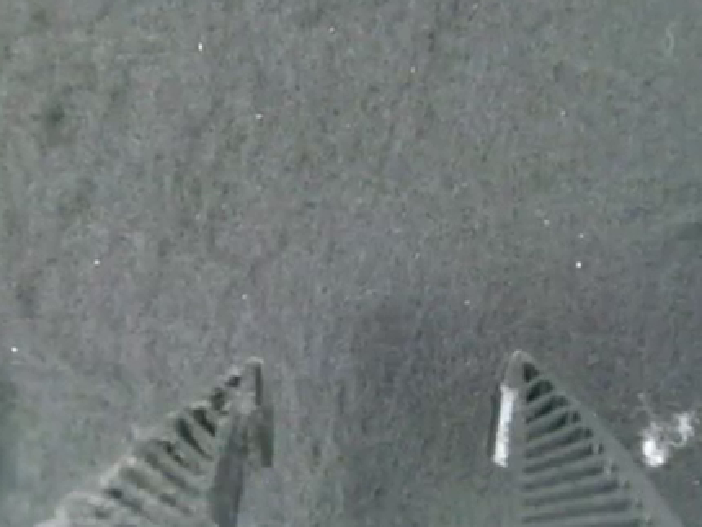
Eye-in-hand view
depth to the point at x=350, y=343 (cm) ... 14.6
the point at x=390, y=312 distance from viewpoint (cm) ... 14.6
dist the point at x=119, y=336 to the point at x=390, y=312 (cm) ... 5.5
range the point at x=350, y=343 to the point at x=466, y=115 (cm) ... 5.0
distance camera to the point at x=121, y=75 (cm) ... 15.2
